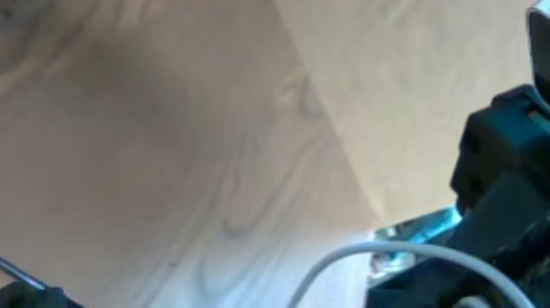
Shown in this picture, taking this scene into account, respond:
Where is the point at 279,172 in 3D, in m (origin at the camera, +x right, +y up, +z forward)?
(0.007, -0.020, 0.697)

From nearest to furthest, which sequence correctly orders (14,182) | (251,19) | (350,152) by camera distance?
(14,182) < (251,19) < (350,152)

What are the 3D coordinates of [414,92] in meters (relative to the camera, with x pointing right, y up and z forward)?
(0.207, 0.092, 0.884)

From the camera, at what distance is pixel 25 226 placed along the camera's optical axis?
0.35 meters

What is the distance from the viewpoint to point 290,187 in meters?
0.71

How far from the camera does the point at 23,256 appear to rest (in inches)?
13.67

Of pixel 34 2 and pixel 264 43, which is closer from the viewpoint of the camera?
pixel 34 2

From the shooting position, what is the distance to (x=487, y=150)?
184mm

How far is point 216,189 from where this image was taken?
558mm

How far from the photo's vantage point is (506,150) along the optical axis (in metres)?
0.17

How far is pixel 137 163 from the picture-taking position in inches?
18.24

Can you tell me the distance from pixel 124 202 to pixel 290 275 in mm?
251

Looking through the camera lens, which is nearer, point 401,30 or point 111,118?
point 111,118

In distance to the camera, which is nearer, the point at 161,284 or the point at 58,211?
the point at 58,211

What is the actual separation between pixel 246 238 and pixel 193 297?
110 mm

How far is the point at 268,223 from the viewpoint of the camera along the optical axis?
63.0 cm

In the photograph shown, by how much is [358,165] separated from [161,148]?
506 millimetres

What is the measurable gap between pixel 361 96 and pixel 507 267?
762mm

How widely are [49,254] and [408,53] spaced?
625 millimetres

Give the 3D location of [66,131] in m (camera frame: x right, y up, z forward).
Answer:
(-0.133, 0.015, 0.406)

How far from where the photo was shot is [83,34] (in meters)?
0.45

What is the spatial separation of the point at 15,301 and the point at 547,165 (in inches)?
5.37

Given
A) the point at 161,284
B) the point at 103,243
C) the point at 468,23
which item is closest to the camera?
the point at 103,243
